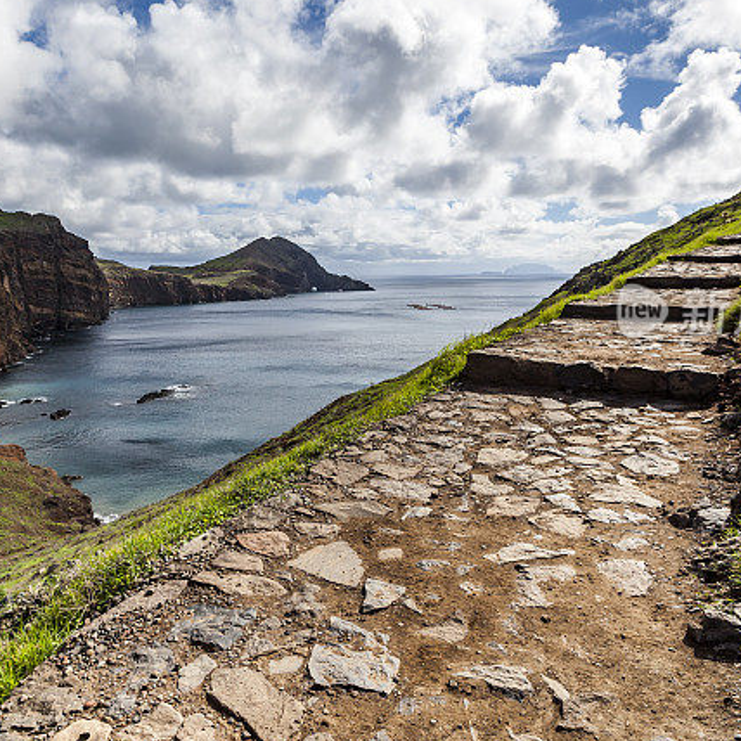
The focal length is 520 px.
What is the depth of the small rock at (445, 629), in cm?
349.4
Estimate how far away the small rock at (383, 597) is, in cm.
388.9
